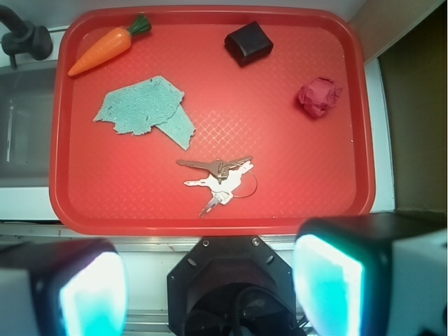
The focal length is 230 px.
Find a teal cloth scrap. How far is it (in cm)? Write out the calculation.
Position in the image: (144, 110)
Opposite edges: (105, 96), (187, 116)
Apparent size = sqrt((187 - 105)^2 + (116 - 96)^2) = 84 px
Physical size ≈ 11.0 cm
Depth = focal length * physical size / apparent size = 230 * 11.0 / 84 = 30.1 cm
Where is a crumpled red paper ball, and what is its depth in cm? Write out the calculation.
Position in the image: (319, 96)
Opposite edges: (304, 108), (334, 82)
Apparent size = sqrt((334 - 304)^2 + (108 - 82)^2) = 40 px
Physical size ≈ 4.9 cm
Depth = focal length * physical size / apparent size = 230 * 4.9 / 40 = 28.2 cm
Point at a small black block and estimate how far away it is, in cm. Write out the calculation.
Position in the image: (249, 43)
Opposite edges: (230, 54), (265, 35)
Apparent size = sqrt((265 - 230)^2 + (54 - 35)^2) = 40 px
Physical size ≈ 5.0 cm
Depth = focal length * physical size / apparent size = 230 * 5.0 / 40 = 28.8 cm
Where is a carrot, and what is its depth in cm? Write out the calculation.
Position in the image: (105, 47)
Opposite edges: (69, 73), (148, 20)
Apparent size = sqrt((148 - 69)^2 + (73 - 20)^2) = 95 px
Physical size ≈ 12.3 cm
Depth = focal length * physical size / apparent size = 230 * 12.3 / 95 = 29.8 cm
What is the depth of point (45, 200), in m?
0.287
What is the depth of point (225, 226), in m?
0.279
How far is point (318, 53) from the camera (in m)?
0.310
